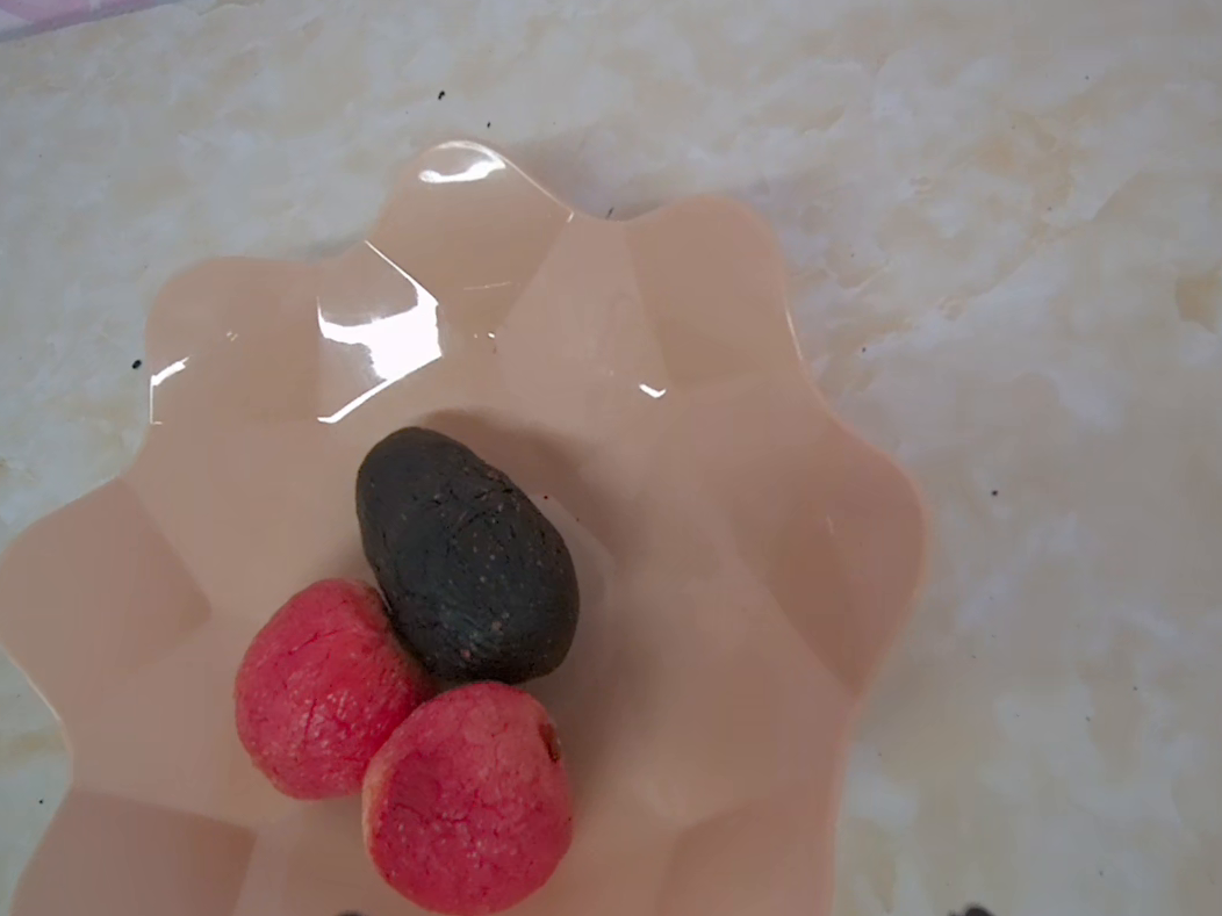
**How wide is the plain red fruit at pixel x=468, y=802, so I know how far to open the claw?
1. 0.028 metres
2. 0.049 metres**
2

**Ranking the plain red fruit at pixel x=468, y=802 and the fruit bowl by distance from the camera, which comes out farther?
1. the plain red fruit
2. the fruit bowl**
2

